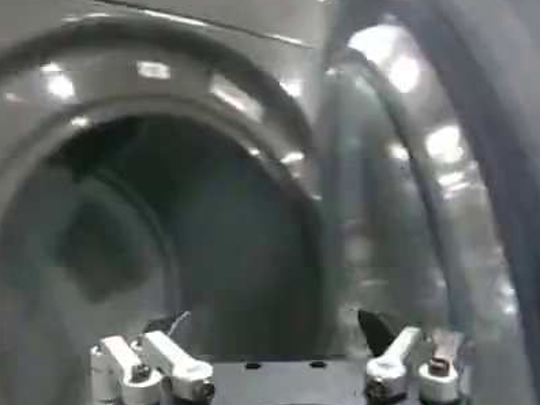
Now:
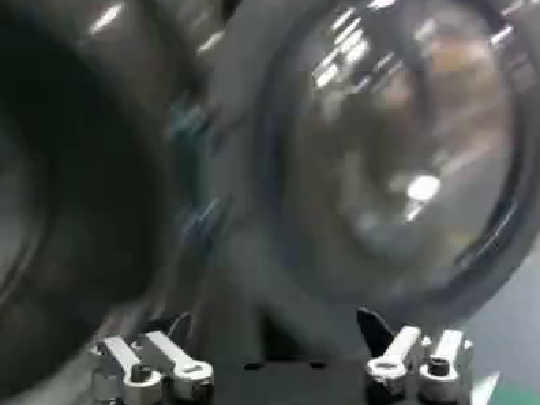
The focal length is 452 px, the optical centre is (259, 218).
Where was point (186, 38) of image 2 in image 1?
[317, 158]
